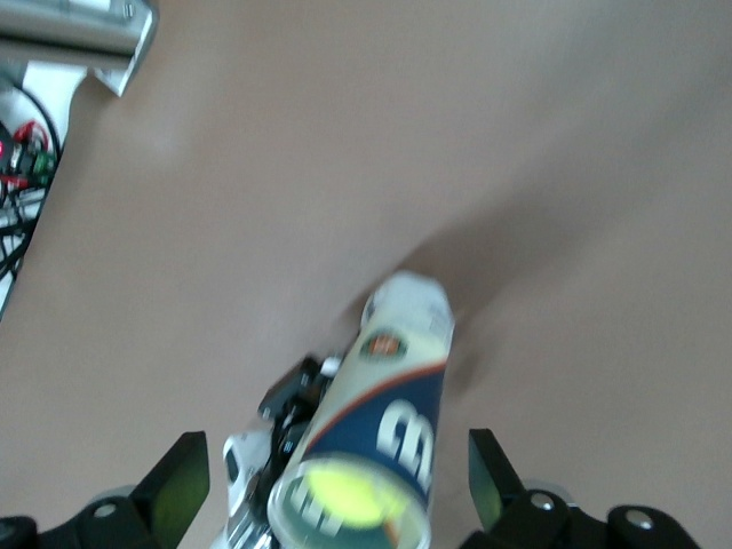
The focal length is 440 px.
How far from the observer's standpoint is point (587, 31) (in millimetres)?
300

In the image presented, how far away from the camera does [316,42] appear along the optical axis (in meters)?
0.351

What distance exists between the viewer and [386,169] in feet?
1.215

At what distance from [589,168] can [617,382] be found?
0.608ft

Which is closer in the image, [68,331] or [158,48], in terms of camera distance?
[158,48]

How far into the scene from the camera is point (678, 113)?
0.303 m

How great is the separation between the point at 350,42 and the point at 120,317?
396 mm

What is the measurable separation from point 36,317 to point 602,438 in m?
0.657

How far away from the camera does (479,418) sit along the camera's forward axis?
42.6cm

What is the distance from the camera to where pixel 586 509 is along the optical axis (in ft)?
1.401

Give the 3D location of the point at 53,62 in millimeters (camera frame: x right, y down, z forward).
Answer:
(-235, -159, 327)

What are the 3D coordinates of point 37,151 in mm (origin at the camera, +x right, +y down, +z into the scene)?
(-351, -132, 463)

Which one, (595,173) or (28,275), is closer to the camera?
(595,173)

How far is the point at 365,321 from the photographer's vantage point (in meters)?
0.373

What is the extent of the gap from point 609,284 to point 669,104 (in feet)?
0.445

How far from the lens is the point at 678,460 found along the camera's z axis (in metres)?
0.387

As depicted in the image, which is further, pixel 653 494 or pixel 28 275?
pixel 28 275
